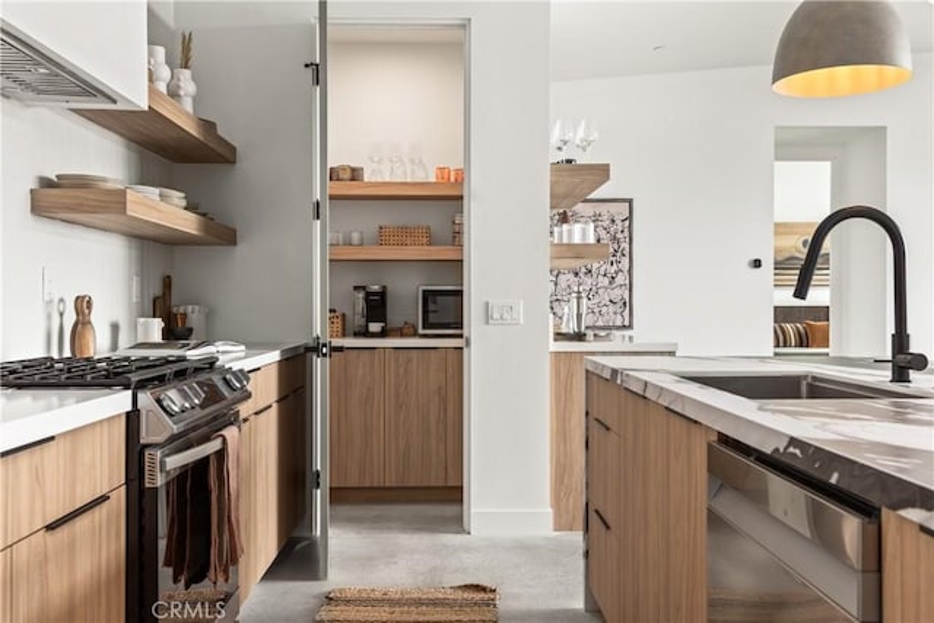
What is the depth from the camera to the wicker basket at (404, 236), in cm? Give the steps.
Edge pixels: (377, 235), (431, 235)
Actual span parallel to the image plane ≈ 33.2 cm
Apparent span = 431 - 377 = 54 px
Focal length ≈ 800 px
Depth = focal length · actual span / apparent span = 800 · 33.2 / 54 = 491.9 cm
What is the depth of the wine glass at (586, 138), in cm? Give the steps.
Edge pixels: (592, 124), (577, 161)
Actual span parallel to the image plane ≈ 20.1 cm
Apparent span = √((592 - 577)² + (161 - 124)²) = 40 px
Depth = focal length · actual span / apparent span = 800 · 20.1 / 40 = 402.0 cm
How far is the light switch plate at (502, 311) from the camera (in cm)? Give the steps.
Edge pixels: (486, 312), (523, 312)
Actual span parallel to the image plane ≈ 18.2 cm
Apparent span = 523 - 486 = 37 px
Depth = focal length · actual span / apparent span = 800 · 18.2 / 37 = 393.5 cm
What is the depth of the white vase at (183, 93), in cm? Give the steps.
Edge pixels: (189, 69), (184, 109)
Actual span parallel to the image plane ≈ 17.7 cm
Apparent span = √((189 - 184)² + (109 - 69)²) = 40 px
Depth = focal length · actual span / apparent span = 800 · 17.7 / 40 = 354.0 cm
